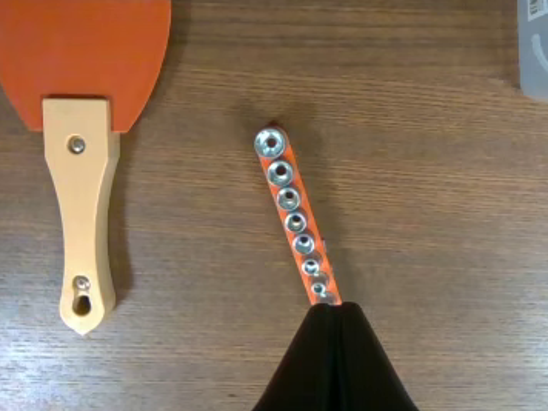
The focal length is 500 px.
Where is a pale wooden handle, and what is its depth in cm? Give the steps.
Location: (80, 137)
Opposite edges: (78, 98), (93, 327)
Size in the image = √((93 - 78)² + (327 - 98)²) = 229 px
True size ≈ 12.5 cm
Depth = focal length · true size / size in the image = 500 · 12.5 / 229 = 27.3 cm
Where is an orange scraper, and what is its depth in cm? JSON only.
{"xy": [77, 48], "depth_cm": 25.9}
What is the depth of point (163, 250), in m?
0.28
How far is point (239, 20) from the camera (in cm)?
27.2
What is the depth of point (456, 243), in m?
0.29
